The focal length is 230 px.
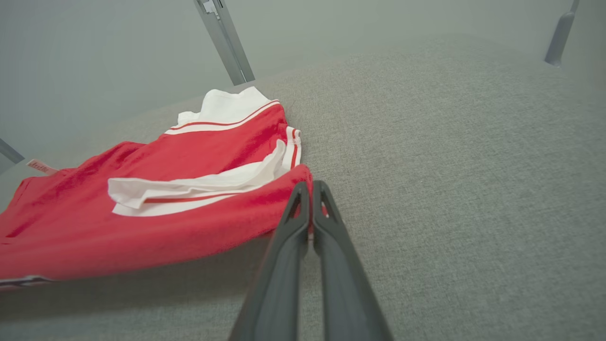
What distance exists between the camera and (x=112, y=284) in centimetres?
18.1

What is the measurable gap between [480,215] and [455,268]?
0.138 feet

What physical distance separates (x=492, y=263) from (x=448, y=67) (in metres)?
0.252

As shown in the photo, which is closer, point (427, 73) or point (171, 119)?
point (427, 73)

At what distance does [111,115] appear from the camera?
0.794m

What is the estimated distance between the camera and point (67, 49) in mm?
653

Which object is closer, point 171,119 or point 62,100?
point 171,119

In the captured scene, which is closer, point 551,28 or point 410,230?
point 410,230

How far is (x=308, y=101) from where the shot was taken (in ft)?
0.987

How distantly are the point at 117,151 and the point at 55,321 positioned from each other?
7.21 inches

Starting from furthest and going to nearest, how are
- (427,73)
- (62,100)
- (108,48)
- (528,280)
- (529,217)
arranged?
1. (62,100)
2. (108,48)
3. (427,73)
4. (529,217)
5. (528,280)

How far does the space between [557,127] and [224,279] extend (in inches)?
11.36

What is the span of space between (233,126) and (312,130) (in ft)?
0.302

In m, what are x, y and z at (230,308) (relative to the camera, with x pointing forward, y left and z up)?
(0.148, 0.047, -0.090)

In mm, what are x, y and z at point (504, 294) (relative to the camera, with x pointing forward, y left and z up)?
(120, -108, -68)

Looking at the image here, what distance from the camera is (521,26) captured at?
26.12 inches

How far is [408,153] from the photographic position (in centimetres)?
19.8

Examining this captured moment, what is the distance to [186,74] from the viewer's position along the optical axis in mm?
721

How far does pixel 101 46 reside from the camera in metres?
0.653

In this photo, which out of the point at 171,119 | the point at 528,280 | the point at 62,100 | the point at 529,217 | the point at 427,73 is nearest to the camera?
the point at 528,280

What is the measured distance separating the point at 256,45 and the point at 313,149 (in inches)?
23.60

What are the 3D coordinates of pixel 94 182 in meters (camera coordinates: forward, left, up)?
(0.257, 0.237, -0.016)

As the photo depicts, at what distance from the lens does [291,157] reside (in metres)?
0.213
